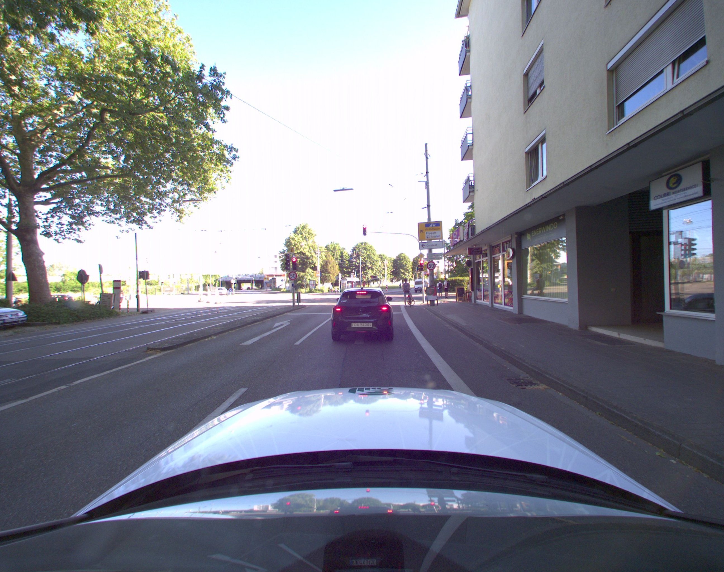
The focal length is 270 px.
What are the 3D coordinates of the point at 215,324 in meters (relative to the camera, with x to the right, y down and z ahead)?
(-6.02, 1.59, 10.76)

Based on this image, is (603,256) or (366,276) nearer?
(603,256)

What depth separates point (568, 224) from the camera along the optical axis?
288 inches

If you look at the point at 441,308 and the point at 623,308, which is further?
the point at 441,308

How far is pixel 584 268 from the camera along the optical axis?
7.02 meters

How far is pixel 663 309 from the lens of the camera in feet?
16.3

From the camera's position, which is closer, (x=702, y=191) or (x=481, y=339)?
(x=702, y=191)

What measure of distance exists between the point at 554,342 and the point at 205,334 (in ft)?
29.8

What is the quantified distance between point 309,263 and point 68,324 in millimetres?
47562

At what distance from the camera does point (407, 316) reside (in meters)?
12.6

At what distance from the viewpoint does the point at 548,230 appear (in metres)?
8.57

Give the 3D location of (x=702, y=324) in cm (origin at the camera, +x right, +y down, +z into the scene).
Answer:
(535, 64, 432)

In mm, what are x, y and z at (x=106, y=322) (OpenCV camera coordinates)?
(-13272, 1905, 13804)

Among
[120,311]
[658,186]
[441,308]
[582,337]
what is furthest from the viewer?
[120,311]

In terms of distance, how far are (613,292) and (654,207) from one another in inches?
112

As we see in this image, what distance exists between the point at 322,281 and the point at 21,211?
168ft

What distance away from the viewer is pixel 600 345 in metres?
5.41

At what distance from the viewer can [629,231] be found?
711 centimetres

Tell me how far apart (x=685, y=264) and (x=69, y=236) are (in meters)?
28.3

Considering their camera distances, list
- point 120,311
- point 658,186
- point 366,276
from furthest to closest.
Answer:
1. point 366,276
2. point 120,311
3. point 658,186

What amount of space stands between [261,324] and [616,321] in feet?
36.9

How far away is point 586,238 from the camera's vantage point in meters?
7.01

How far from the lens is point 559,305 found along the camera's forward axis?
8.17 meters
